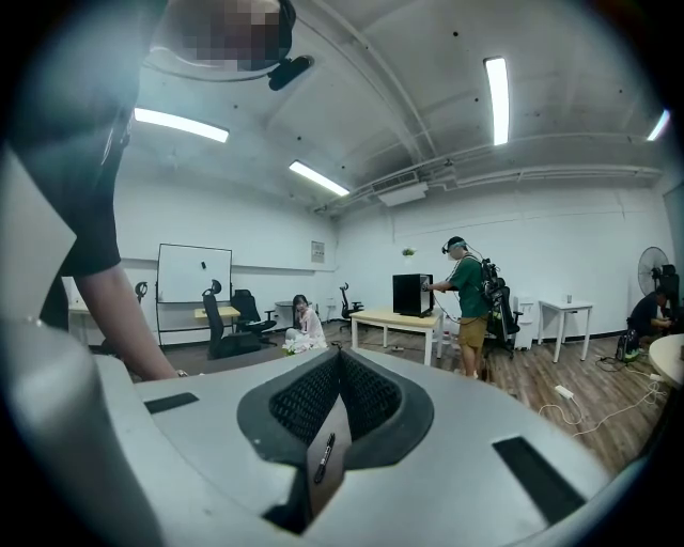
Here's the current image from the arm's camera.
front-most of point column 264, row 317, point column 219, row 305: Point column 219, row 305.
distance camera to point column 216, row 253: 2.37m.
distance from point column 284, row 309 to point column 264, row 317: 0.50m.
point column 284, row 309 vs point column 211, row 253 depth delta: 1.22m.
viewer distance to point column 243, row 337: 1.52m.
